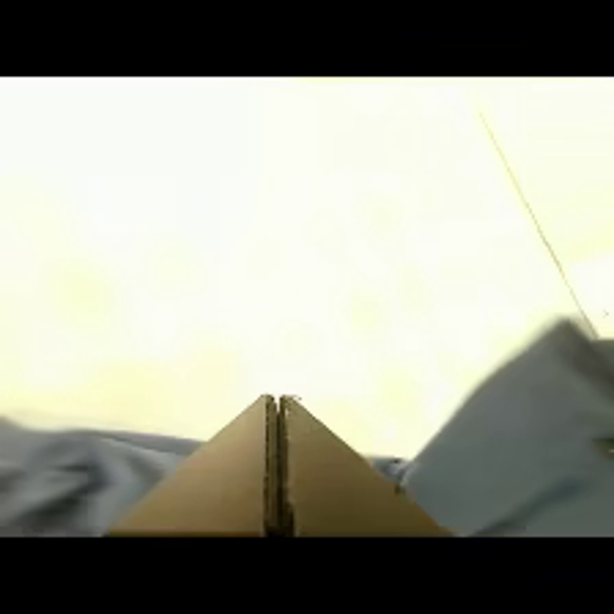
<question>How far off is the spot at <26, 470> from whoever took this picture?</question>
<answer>Around 39.3 centimeters</answer>
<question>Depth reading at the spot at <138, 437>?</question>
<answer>Around 43.5 centimeters</answer>
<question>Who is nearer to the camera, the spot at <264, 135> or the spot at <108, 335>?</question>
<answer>The spot at <108, 335></answer>
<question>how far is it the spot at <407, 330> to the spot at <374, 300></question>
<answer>Around 4.2 centimeters</answer>
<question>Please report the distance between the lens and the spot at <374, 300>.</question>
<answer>Around 58.5 centimeters</answer>
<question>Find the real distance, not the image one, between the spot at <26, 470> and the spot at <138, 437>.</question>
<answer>Around 7.2 centimeters</answer>
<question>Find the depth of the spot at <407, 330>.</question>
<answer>Around 59.5 centimeters</answer>
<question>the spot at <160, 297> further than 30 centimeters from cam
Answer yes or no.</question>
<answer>Yes</answer>
